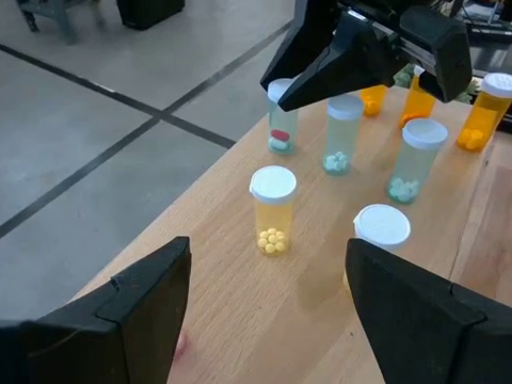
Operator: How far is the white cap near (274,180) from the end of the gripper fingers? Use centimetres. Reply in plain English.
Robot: About 9.7 centimetres straight-line.
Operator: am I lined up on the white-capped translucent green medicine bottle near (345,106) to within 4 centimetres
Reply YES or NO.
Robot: NO
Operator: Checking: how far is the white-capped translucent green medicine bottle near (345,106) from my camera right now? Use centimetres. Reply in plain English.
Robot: I'd estimate 25.1 centimetres.
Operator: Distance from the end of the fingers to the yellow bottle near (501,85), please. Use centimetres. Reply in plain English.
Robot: Approximately 25.8 centimetres.
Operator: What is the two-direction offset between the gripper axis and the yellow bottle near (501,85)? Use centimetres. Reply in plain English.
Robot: The gripper should go 18.4 centimetres right and 4.5 centimetres up.
